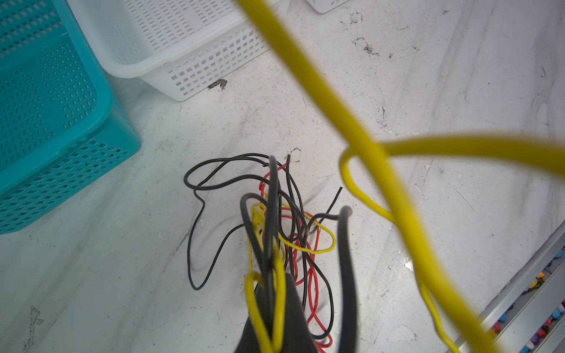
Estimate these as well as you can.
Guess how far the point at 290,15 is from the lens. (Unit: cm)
approximately 35.2cm
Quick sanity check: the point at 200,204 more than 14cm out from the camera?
yes
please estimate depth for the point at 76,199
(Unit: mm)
approximately 275mm
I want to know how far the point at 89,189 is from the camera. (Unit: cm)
approximately 27.8cm
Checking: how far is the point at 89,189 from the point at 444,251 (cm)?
approximately 46.8cm
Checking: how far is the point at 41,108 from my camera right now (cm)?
approximately 31.6cm
